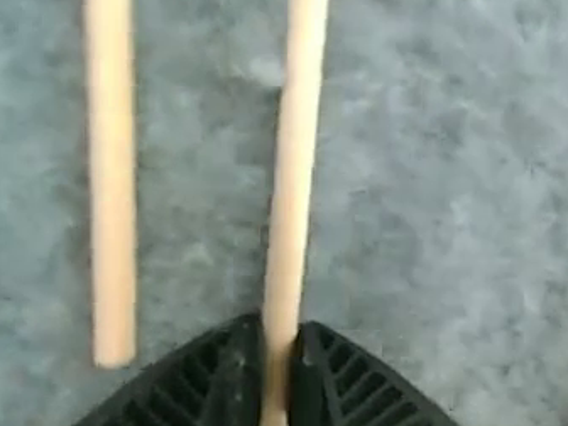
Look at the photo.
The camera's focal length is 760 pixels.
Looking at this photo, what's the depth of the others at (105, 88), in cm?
Approximately 12.4 centimetres.
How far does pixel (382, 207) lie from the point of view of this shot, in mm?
Approximately 142 millimetres.
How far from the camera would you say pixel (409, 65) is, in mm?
Approximately 134 millimetres.
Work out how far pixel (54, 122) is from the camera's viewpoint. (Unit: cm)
Approximately 12.7 centimetres.
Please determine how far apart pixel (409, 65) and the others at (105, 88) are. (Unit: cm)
Approximately 5.2 centimetres.
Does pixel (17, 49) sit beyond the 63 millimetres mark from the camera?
Yes.
